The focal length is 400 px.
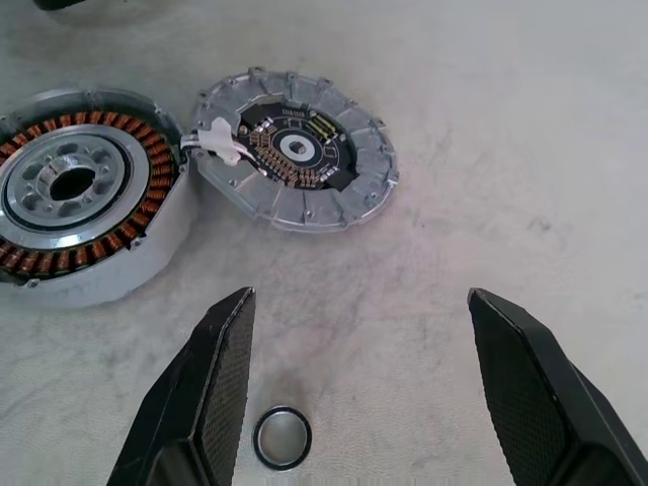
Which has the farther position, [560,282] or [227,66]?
[227,66]

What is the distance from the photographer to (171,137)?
0.169 m

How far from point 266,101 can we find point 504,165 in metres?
0.121

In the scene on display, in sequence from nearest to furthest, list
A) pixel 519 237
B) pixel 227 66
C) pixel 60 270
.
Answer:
pixel 60 270
pixel 519 237
pixel 227 66

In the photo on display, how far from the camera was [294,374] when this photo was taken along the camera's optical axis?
14.2cm

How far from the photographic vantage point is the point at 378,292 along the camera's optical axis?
6.28 inches

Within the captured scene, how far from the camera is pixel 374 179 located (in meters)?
0.177

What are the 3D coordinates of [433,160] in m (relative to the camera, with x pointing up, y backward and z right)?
(0.040, -0.196, 0.057)

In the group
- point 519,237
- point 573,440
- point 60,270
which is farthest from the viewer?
point 519,237

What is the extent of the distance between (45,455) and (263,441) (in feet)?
0.231

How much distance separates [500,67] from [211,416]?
249 millimetres

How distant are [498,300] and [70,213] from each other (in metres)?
0.147

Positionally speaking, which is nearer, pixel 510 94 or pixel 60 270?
pixel 60 270

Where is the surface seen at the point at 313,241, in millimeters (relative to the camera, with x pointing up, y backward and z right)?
(0, -170, -2)

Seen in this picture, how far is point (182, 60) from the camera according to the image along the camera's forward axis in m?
0.225

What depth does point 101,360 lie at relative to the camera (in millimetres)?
143

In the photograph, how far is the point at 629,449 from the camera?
0.059 m

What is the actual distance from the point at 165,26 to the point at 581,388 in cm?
27.0

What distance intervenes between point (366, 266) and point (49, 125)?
0.476 ft

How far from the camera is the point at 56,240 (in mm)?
140

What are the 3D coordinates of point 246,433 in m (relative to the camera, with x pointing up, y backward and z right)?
(-0.063, -0.131, -0.023)

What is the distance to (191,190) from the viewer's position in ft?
0.518
